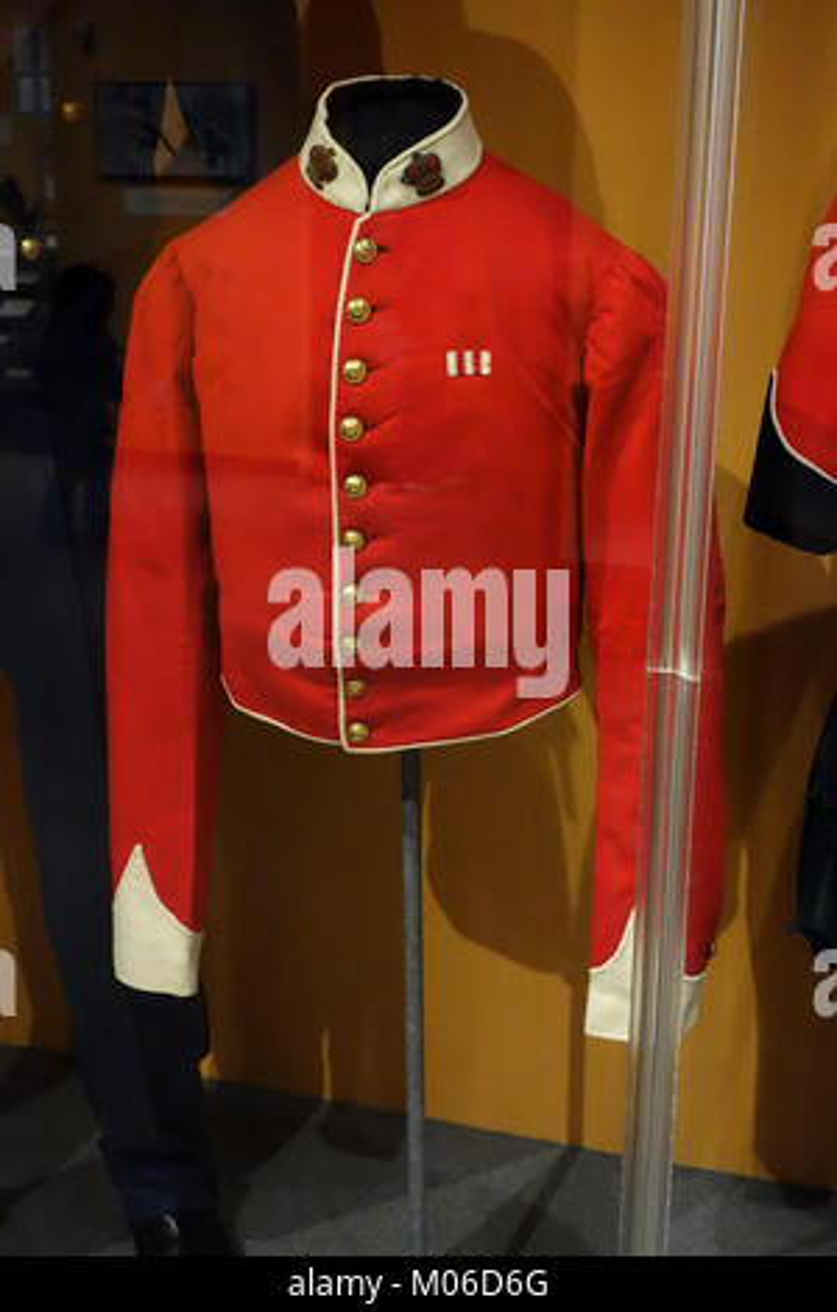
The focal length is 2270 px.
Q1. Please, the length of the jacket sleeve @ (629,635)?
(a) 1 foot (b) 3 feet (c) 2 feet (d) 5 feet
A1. c

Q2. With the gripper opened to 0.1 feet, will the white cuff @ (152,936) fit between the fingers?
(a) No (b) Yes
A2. a

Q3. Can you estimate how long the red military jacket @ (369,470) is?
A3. 2 feet.

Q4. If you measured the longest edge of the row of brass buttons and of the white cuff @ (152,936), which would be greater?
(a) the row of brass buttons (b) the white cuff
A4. a

